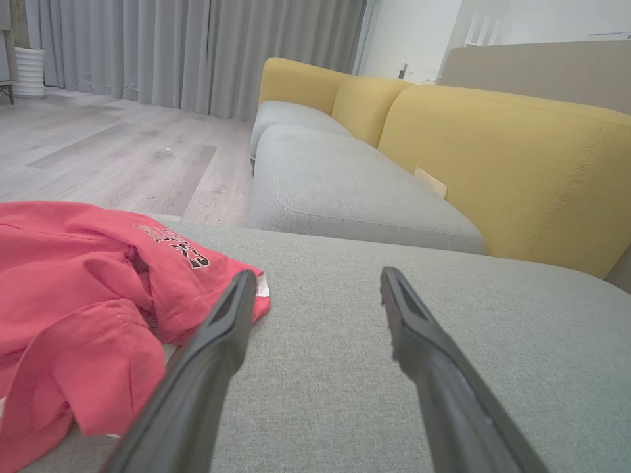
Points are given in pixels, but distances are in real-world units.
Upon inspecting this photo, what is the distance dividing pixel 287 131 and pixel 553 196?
99.6cm

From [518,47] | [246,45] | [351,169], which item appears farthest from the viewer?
[246,45]

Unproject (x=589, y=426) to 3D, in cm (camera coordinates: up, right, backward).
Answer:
(-16.1, 23.2, -25.3)

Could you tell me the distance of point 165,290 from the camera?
210 mm

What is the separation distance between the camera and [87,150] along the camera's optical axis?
1.712 m

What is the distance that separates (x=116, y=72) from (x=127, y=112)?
77.1 centimetres

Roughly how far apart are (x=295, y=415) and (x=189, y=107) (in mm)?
3780

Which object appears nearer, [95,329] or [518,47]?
[95,329]

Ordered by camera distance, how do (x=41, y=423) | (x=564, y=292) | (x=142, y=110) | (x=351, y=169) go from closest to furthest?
(x=41, y=423)
(x=564, y=292)
(x=351, y=169)
(x=142, y=110)

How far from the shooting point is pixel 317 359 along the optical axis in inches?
10.17

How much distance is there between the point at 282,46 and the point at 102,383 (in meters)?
3.779

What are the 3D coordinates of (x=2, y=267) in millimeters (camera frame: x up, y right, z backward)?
(-18, -187, -184)

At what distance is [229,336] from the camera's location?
3.05 inches

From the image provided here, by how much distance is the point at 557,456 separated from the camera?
0.737 feet

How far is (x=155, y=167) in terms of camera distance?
1.686 m

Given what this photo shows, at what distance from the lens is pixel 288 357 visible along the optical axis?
0.255 metres

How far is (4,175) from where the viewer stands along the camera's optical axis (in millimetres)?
1259

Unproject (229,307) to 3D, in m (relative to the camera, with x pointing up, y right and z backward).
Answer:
(-0.020, -0.023, -0.087)

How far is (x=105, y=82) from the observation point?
3.210m

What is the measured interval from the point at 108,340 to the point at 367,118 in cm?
186.0

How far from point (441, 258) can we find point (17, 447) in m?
0.504

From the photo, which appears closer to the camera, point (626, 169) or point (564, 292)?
point (564, 292)

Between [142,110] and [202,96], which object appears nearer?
[142,110]
